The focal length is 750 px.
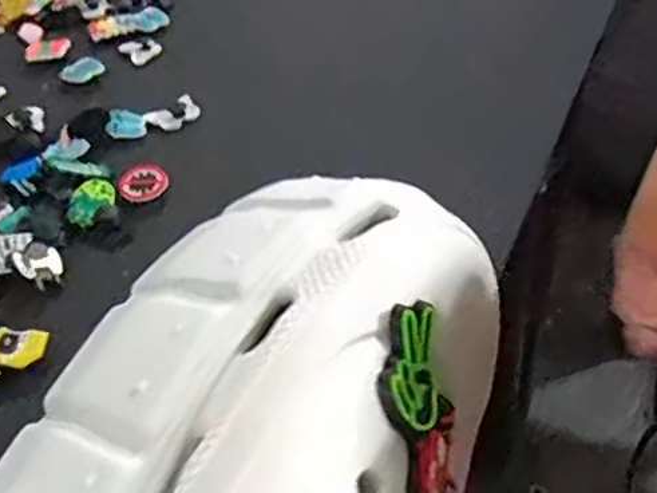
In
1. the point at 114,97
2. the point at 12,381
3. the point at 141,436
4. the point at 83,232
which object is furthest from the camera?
the point at 114,97

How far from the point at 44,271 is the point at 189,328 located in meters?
0.208

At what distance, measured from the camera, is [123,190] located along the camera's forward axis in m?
0.394

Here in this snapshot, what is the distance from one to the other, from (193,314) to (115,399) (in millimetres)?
25

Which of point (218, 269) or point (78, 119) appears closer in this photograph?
point (218, 269)

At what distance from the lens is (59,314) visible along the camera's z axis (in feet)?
1.099

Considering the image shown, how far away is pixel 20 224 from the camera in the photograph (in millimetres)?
374

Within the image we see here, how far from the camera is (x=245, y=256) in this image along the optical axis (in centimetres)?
18.3

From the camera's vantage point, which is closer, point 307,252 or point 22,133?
point 307,252

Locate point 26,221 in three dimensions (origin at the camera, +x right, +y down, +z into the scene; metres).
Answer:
(-0.148, -0.012, 0.375)

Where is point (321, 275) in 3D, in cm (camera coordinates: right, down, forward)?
(-0.1, 0.6, 16.7)

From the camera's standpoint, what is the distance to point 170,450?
15.1 cm

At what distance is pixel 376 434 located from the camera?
14.8 centimetres

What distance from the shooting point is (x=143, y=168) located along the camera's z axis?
1.319ft

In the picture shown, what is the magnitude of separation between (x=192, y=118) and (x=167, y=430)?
1.045 feet

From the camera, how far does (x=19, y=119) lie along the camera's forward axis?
0.447 m

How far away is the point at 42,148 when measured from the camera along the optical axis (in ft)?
1.391

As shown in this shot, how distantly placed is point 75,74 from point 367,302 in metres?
0.386

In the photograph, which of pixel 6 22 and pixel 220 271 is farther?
pixel 6 22

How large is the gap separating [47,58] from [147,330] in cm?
38.5

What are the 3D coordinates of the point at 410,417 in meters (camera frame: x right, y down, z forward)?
(0.017, 0.035, 0.154)

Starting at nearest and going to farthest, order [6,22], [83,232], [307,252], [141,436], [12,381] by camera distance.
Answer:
[141,436] → [307,252] → [12,381] → [83,232] → [6,22]

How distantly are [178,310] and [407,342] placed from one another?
5.5 cm
